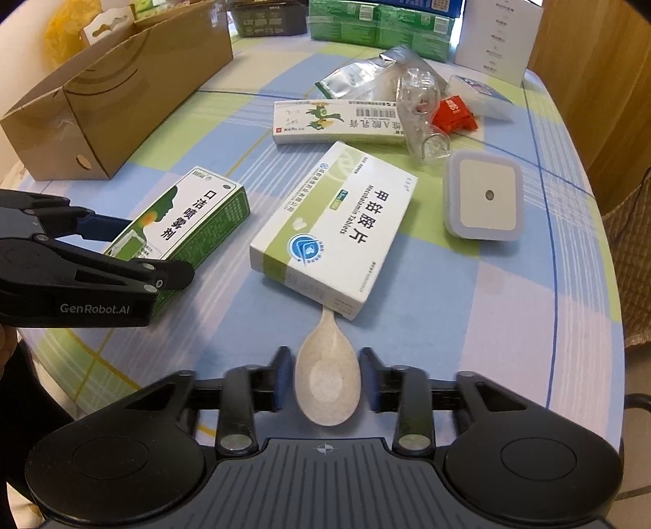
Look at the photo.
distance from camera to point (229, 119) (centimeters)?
30.7 cm.
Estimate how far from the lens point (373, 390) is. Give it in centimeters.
9.7 cm.
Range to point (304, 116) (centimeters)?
25.2 cm.
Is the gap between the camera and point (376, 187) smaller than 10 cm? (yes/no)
No.
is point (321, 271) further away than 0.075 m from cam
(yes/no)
Yes.
